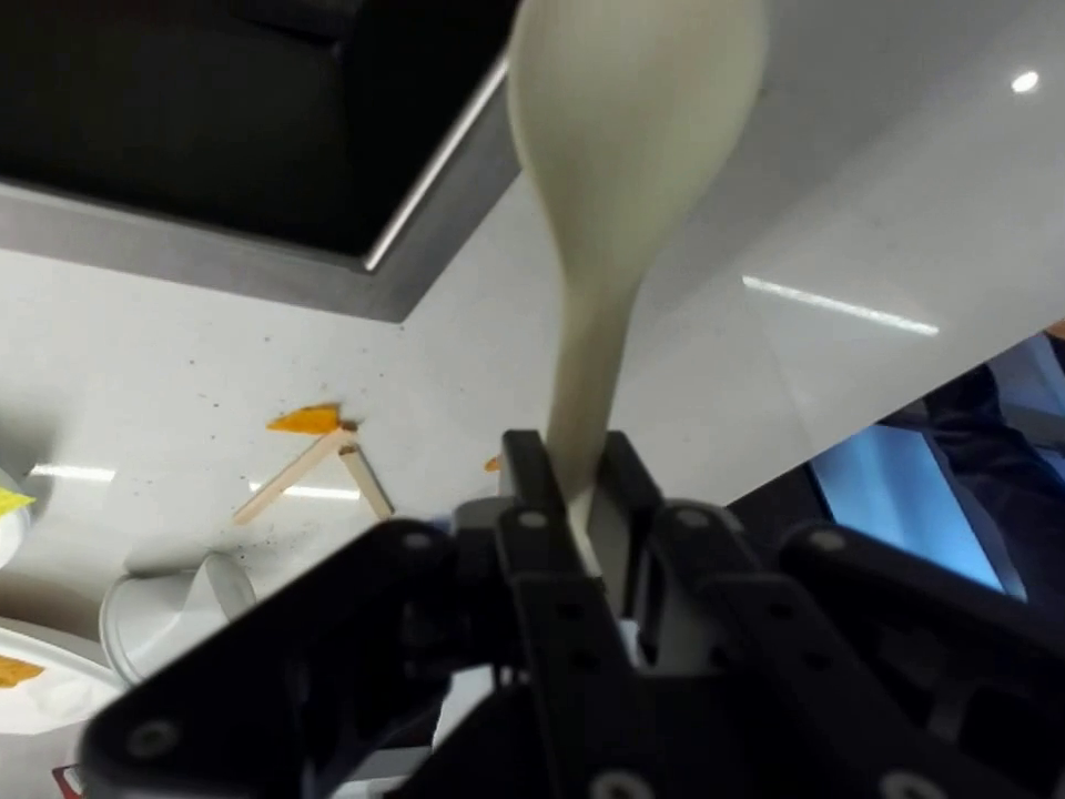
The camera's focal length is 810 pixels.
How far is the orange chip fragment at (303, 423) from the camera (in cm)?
24.0
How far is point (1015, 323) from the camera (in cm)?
25.0
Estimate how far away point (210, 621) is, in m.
0.303
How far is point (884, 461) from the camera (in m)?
2.626
